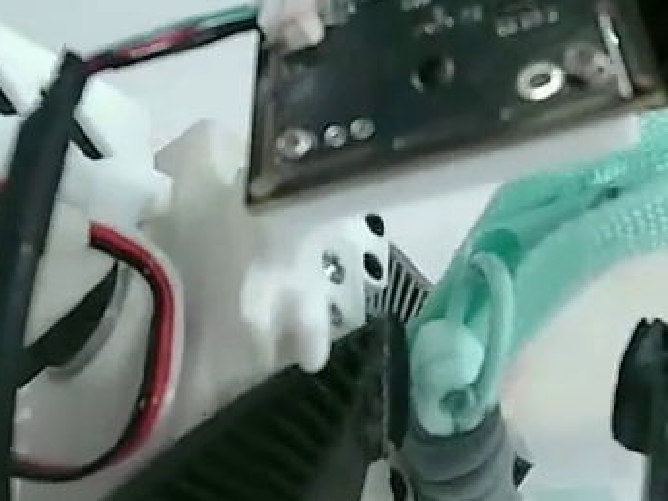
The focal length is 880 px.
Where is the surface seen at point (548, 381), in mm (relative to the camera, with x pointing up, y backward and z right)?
(-53, -356, 87)

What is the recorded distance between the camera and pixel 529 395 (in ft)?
1.144

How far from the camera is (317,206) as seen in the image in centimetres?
11.5

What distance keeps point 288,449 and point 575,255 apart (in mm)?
56

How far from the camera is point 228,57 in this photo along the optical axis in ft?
1.475

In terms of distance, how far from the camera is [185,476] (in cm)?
9.8

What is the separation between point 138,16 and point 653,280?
0.950 feet

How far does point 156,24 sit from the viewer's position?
0.455 m

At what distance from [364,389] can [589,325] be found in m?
0.286

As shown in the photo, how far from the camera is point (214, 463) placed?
10.1cm

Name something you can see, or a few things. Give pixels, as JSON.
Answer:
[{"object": "grey coiled cord", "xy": [463, 492]}]

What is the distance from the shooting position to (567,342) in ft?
1.224

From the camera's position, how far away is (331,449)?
0.342ft

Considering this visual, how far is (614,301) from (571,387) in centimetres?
6.0

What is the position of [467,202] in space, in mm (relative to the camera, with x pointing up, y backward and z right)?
(23, -419, 64)
